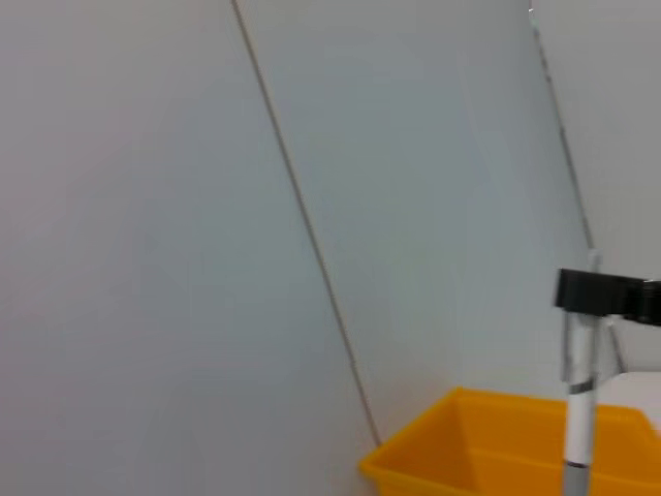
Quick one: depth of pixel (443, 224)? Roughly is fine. about 63 cm
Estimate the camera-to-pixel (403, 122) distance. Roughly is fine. about 60 cm
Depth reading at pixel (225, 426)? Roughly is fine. about 47 cm
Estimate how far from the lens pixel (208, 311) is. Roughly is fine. about 46 cm
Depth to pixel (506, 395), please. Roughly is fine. about 57 cm
